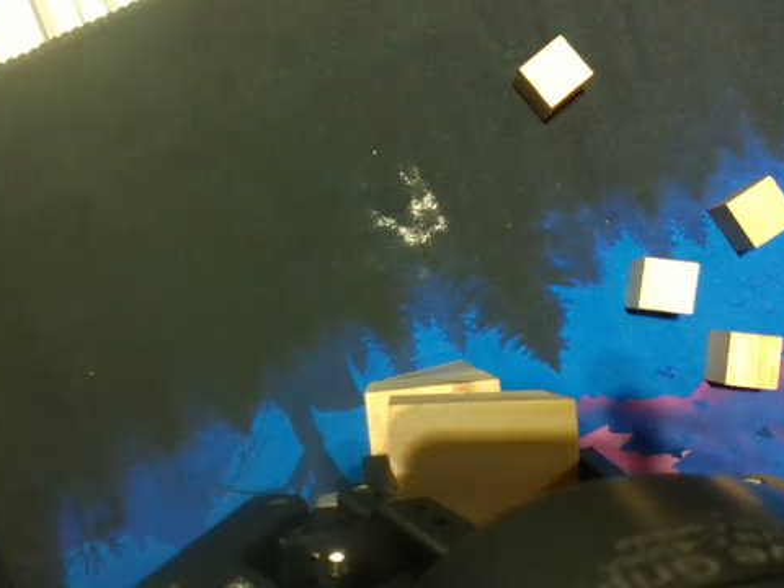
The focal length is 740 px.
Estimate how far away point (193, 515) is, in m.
0.465
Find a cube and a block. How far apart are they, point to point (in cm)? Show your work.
Cube: pixel (662, 278), depth ≈ 41.8 cm
Block: pixel (552, 75), depth ≈ 42.5 cm
Offset across the image ≈ 13.1 cm
Depth offset = 42.5 - 41.8 = 0.7 cm
Total distance = √(offset across the image² + depth offset²) = √(13.1² + 0.7²) = 13.1 cm
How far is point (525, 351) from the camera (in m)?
0.453
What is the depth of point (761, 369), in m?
0.416
